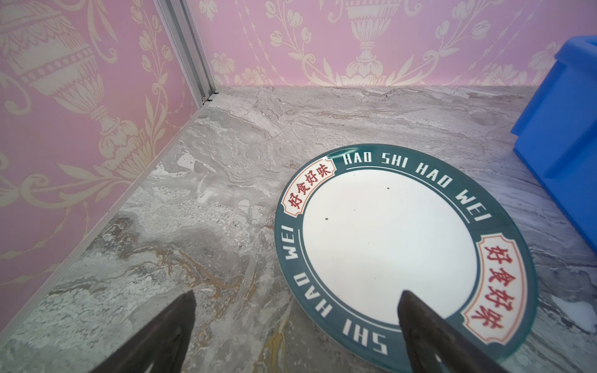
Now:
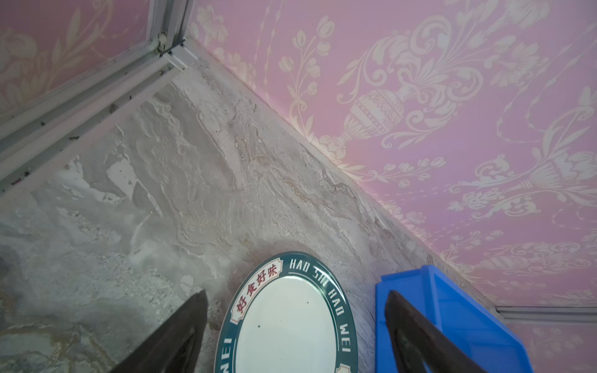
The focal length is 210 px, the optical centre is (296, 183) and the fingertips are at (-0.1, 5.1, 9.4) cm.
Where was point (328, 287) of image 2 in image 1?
[411, 166]
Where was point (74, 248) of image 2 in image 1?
[163, 204]
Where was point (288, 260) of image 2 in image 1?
[339, 157]
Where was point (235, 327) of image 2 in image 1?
[294, 219]
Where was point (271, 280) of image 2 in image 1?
[327, 179]
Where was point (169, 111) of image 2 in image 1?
[209, 120]
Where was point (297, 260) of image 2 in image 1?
[350, 154]
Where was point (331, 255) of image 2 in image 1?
[408, 144]
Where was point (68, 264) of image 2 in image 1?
[161, 212]
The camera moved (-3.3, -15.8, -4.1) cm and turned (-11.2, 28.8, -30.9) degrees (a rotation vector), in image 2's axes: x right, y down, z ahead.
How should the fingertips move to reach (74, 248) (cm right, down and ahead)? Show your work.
Same point in image 1: (163, 204)
Lens distortion: small
Corrected for the turn = (163, 204) rotated by (11.2, -28.8, 30.9) degrees = (-61, -10)
Shift in y = -10 - 248 = -258 px
Pixels from centre = -10 - 183 = -193 px
Depth = (focal length * move down - pixels from centre * move ahead) / shift = (210 * (-15.8) - (-193) * (-4.1)) / (-258) = (-3318 - 791.3) / (-258) = -4109.3 / (-258) = 15.9 cm
Right of the camera ≈ -16.9 cm
Down from the camera ≈ 4.7 cm
From the fingertips = (right, down, depth) - fingertips = (-16.9, 4.7, 15.9) - (-0.1, 5.1, 9.4) = (-16.8, -0.4, 6.5) cm
Would closing now pinch that exact spot? no
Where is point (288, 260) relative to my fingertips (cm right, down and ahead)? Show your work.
Same point in image 1: (339, 157)
Lens distortion: small
Corrected for the turn = (339, 157) rotated by (11.2, -28.8, 30.9) degrees = (255, 113)
Shift in y = 113 - 260 = -147 px
Pixels from centre = 113 - 183 = -70 px
Depth = (focal length * move down - pixels from centre * move ahead) / shift = (210 * (-15.8) - (-70) * (-4.1)) / (-147) = (-3318 - 287) / (-147) = -3605 / (-147) = 24.5 cm
Right of the camera ≈ -1.0 cm
Down from the camera ≈ 8.4 cm
From the fingertips = (right, down, depth) - fingertips = (-1.0, 8.4, 24.5) - (-0.1, 5.1, 9.4) = (-0.9, 3.3, 15.1) cm
Would closing now pinch that exact spot? no
